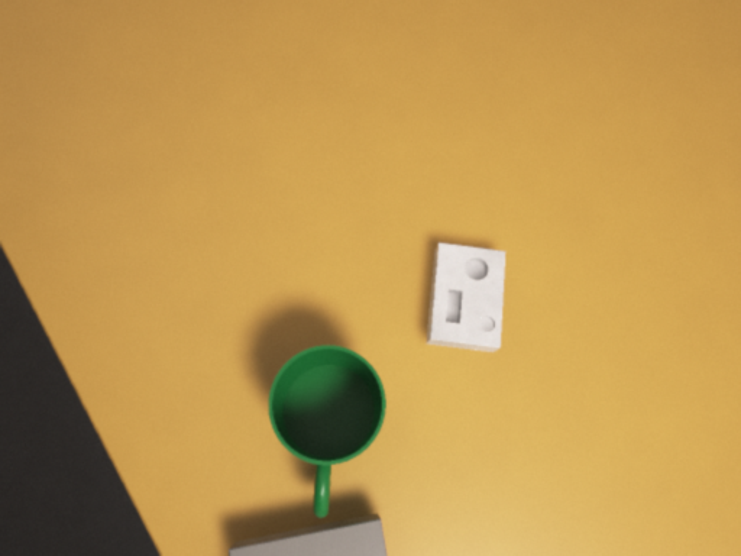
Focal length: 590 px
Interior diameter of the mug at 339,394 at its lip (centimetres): 7.0
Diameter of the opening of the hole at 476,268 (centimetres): 1.9
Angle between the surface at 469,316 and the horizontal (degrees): 1
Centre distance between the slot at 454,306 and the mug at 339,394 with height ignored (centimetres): 12.2
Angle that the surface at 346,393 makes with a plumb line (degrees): 90
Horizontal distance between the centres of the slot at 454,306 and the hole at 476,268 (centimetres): 3.6
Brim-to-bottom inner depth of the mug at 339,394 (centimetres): 7.1
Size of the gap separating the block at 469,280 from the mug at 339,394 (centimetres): 5.4
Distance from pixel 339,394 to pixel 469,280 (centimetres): 13.4
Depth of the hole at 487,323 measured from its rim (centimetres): 0.4
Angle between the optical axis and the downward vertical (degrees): 16
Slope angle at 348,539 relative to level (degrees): 0
